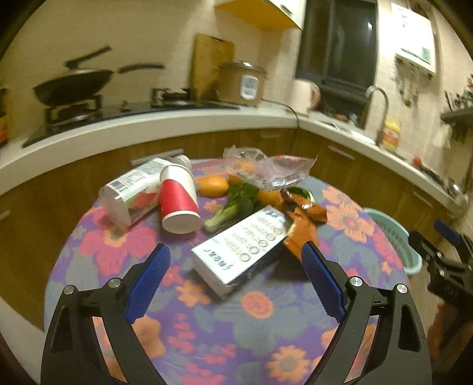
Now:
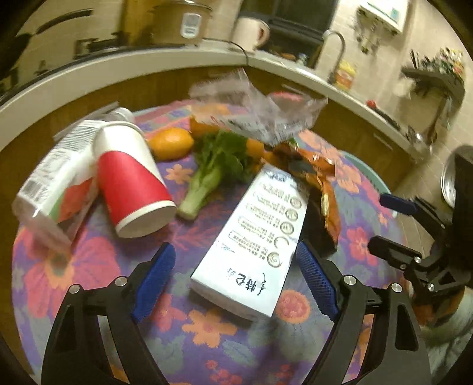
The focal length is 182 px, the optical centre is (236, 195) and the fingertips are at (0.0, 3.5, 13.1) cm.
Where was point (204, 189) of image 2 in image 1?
[223, 215]
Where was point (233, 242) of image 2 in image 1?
[223, 240]
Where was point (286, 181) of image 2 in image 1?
[277, 218]
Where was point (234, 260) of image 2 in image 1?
[218, 249]
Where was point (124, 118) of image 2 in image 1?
[184, 162]
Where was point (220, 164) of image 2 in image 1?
[238, 202]
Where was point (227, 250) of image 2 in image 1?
[217, 243]
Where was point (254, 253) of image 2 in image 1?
[233, 249]
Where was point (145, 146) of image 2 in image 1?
[192, 182]
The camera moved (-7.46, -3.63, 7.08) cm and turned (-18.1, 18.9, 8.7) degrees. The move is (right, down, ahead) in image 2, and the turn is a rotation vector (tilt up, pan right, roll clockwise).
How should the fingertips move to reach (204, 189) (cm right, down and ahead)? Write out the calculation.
In image 1: (223, 215)
Lens distortion: small
Without the rotation = (223, 215) rotated by (18.1, -18.9, -8.7) degrees = (157, 163)
Parallax in x = 157 - 204 = -47 px
Pixels from centre = 157 - 236 = -79 px
Depth = (focal length · move right - pixels from centre · move ahead) / parallax = (182 · (-7.46) - (-79) · 7.08) / (-47) = (-1357.72 - (-559.32)) / (-47) = -798.4 / (-47) = 17.0 cm
Right of the camera = (x - centre x) · depth / focal length = (204 - 236) · 17.0 / 182 = -3.0 cm
Down from the camera = (y - centre y) · depth / focal length = (189 - 195) · 17.0 / 182 = -0.6 cm
From the fingertips = (right, down, depth) - fingertips = (-3.0, -0.6, 17.0) - (0.0, 3.5, 13.1) = (-3.0, -4.1, 3.9) cm
Between the fingers? no
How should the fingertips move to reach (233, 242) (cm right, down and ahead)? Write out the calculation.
In image 1: (223, 240)
Lens distortion: small
Without the rotation = (223, 240) rotated by (18.1, -18.9, -8.7) degrees = (163, 189)
Parallax in x = 163 - 233 = -70 px
Pixels from centre = 163 - 236 = -73 px
Depth = (focal length · move right - pixels from centre · move ahead) / parallax = (182 · (-7.46) - (-73) · 7.08) / (-70) = (-1357.72 - (-516.84)) / (-70) = -840.88 / (-70) = 12.0 cm
Right of the camera = (x - centre x) · depth / focal length = (233 - 236) · 12.0 / 182 = -0.2 cm
Down from the camera = (y - centre y) · depth / focal length = (242 - 195) · 12.0 / 182 = 3.1 cm
From the fingertips = (right, down, depth) - fingertips = (-0.2, 3.1, 12.0) - (0.0, 3.5, 13.1) = (-0.2, -0.4, -1.1) cm
Between the fingers? yes
